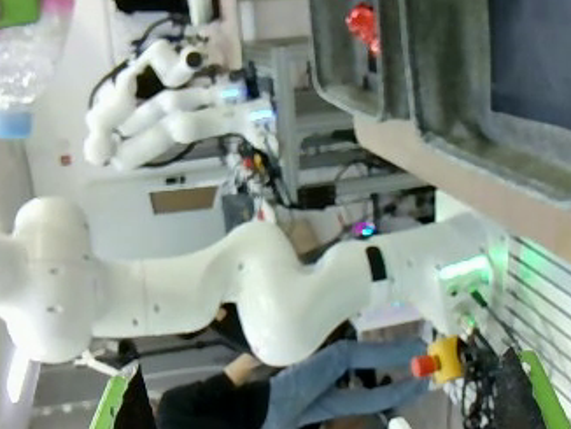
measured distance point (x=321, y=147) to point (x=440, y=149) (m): 1.99
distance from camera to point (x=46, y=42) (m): 0.38
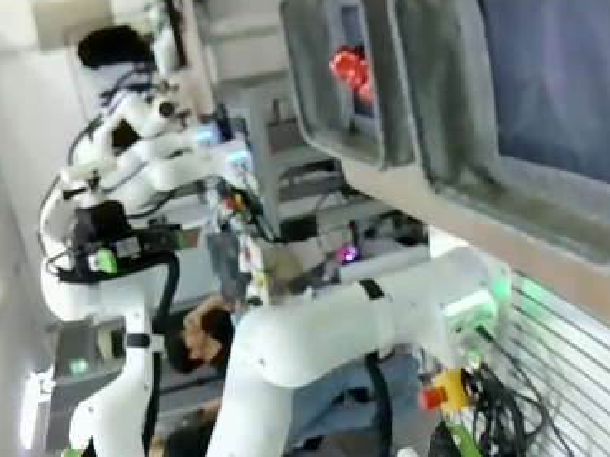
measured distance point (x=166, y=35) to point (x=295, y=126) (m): 0.65
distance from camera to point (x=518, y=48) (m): 0.51
